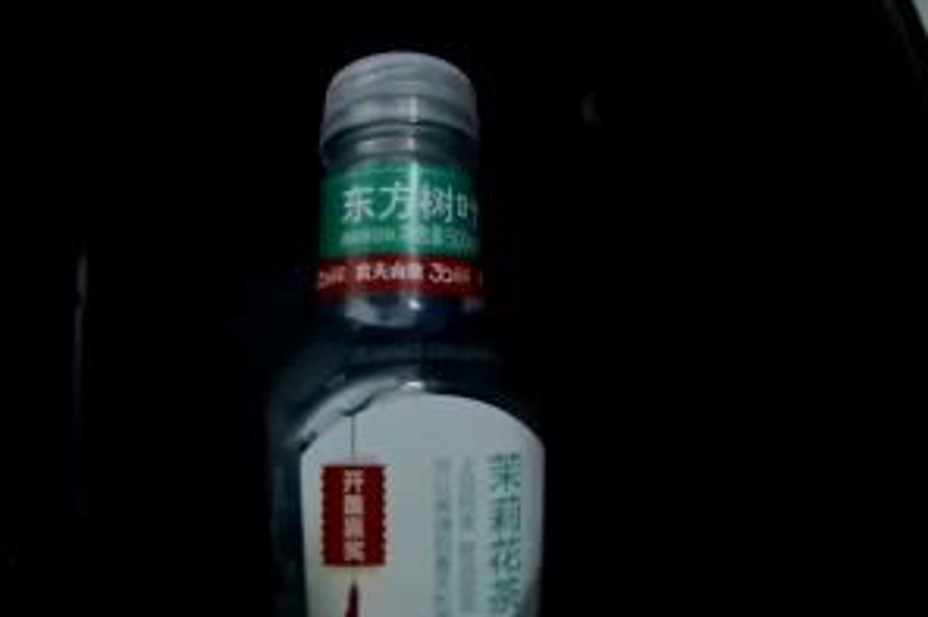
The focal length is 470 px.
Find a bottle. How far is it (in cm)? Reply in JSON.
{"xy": [402, 443], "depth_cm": 8.4}
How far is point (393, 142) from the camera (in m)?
0.100
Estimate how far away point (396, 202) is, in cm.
9.7
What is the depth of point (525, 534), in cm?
8.4
